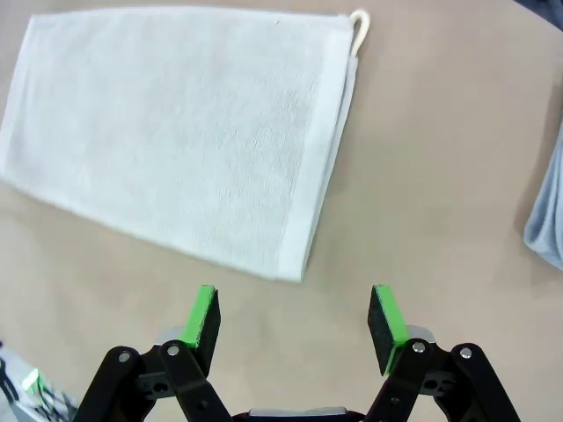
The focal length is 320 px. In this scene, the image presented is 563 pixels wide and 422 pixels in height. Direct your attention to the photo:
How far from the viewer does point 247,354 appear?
0.27 m

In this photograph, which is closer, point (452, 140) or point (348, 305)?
point (452, 140)

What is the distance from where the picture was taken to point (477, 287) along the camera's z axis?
0.719 ft

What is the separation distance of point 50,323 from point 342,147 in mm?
406

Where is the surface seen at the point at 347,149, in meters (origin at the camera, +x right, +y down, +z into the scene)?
(0.045, -0.047, 0.214)

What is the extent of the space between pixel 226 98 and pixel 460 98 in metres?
0.17

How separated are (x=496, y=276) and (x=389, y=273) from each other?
9.4cm

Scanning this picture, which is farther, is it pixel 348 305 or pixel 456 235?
pixel 348 305

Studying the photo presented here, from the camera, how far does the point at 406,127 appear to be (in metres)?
0.20

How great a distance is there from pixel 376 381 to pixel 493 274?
5.48 inches

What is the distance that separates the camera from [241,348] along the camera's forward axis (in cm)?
26.8

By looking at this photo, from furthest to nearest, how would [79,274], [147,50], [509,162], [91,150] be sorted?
[79,274], [91,150], [147,50], [509,162]

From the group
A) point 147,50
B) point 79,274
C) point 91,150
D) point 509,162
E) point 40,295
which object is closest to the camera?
point 509,162

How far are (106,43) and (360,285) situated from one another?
29.9 cm

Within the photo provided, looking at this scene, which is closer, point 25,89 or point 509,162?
point 509,162

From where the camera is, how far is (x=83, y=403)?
0.218ft

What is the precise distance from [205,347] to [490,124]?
22.9 centimetres

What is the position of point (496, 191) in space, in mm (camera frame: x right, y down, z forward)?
(160, -20, 201)

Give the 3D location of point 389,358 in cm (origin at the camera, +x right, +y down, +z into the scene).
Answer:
(3.9, 5.1, 10.4)

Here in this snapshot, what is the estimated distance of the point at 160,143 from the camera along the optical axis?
23.6cm

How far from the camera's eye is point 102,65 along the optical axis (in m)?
0.23

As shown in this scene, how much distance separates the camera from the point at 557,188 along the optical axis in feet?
0.58

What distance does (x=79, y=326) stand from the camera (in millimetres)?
307
